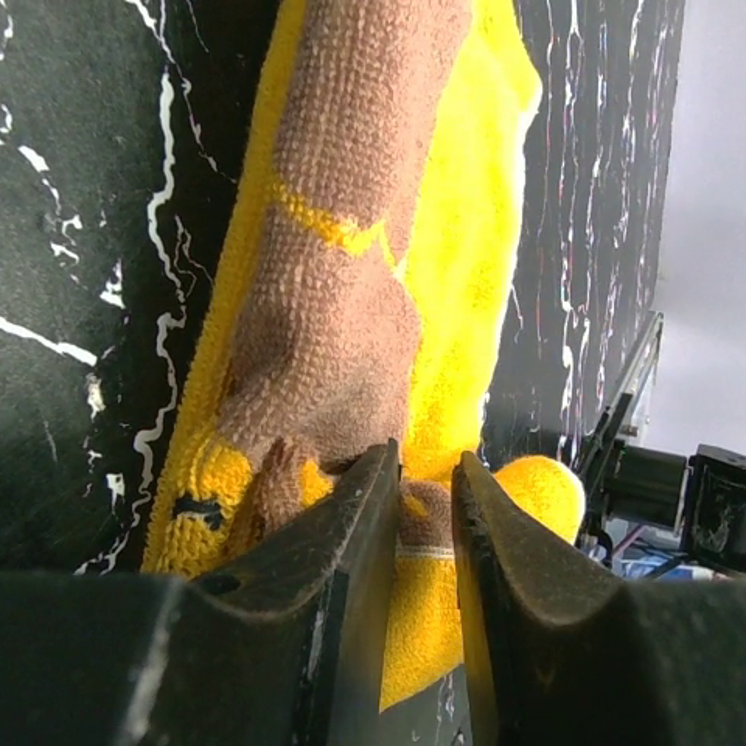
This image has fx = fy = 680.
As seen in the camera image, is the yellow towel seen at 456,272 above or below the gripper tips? In the camera image, the yellow towel seen at 456,272 is above the gripper tips.
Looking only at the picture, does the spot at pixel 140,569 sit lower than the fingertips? Yes.
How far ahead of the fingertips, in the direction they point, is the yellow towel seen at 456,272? Estimated 4.8 centimetres.
